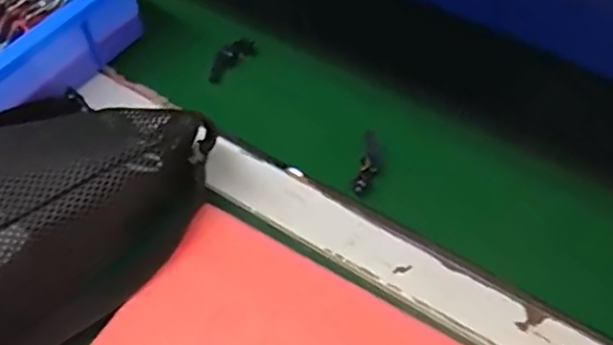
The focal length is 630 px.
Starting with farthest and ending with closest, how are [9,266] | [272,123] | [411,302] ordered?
[272,123], [411,302], [9,266]

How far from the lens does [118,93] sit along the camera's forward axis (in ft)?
1.698

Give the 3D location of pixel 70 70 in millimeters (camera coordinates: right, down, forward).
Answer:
(-186, -80, 499)

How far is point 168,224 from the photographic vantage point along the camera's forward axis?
427 millimetres

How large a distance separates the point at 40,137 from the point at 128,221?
0.269ft

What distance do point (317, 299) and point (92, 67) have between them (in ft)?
0.895

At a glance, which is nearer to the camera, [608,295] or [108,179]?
[108,179]

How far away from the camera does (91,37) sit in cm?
49.5

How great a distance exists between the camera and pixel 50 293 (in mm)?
395

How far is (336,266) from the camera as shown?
0.426m

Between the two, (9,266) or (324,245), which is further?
(324,245)

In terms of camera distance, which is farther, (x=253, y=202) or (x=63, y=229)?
(x=253, y=202)

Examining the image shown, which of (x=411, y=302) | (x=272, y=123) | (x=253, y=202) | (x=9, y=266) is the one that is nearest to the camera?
(x=9, y=266)

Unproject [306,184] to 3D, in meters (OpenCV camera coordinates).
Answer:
(0.000, 0.009, 0.467)

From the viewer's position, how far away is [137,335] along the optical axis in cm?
39.4

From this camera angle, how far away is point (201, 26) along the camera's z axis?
2.117 feet

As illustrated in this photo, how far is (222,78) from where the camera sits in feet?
1.732

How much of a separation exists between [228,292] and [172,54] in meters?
0.306

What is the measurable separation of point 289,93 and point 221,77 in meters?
0.060

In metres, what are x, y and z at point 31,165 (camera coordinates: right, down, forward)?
(-0.178, -0.005, 0.409)

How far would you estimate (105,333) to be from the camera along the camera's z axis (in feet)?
1.297

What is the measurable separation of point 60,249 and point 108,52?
0.201 meters

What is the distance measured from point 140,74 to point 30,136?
20.6 cm
